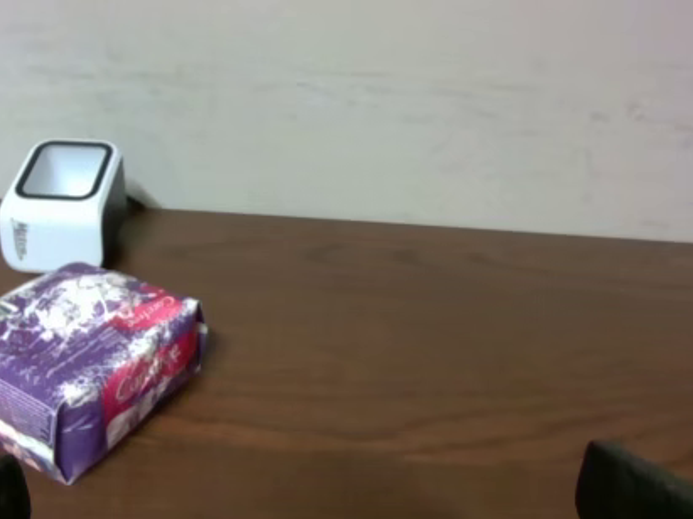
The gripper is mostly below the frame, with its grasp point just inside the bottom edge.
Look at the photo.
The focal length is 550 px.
<question>lateral delta fingertips to the purple snack pack</question>
<answer>About 125 mm left, I think.</answer>
<question>How far forward along the gripper's axis does the white barcode scanner sit relative to the gripper's fingertips?</question>
<answer>That'd be 373 mm.</answer>
<question>How far forward until the jaws are level with the purple snack pack?</question>
<answer>169 mm more.</answer>
<question>State the lateral offset of the white barcode scanner with respect to the gripper tips.</question>
<answer>From here, 193 mm left.</answer>
